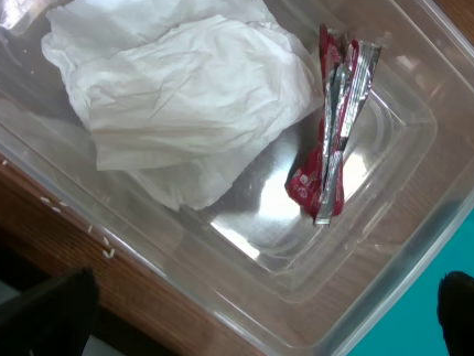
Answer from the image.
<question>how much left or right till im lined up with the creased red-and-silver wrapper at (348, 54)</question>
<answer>Right 0.043m</answer>
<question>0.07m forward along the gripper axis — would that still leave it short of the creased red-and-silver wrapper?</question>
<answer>Yes</answer>
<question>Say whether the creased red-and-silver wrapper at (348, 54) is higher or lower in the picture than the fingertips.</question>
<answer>Higher</answer>
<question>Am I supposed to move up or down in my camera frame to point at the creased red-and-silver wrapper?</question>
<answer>Up</answer>
